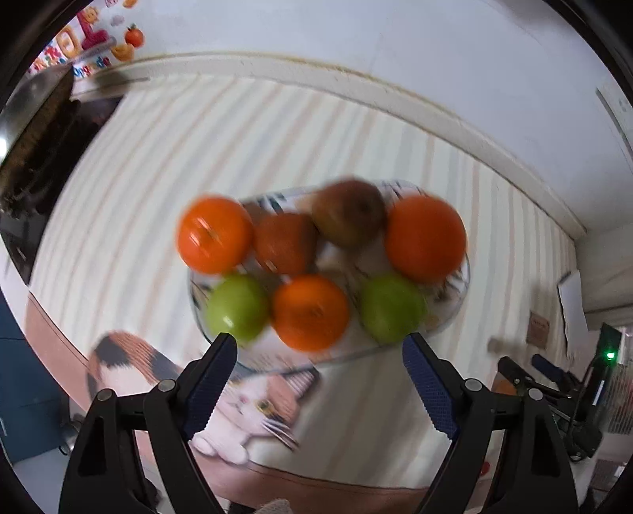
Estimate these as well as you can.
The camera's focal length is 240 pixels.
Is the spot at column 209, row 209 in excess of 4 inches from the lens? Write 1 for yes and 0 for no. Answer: 1
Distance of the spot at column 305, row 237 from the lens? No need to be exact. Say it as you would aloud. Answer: Seven inches.
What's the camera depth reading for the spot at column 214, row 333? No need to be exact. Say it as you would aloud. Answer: Seven inches.
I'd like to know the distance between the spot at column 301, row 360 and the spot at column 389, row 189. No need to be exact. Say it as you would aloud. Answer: Seven inches.
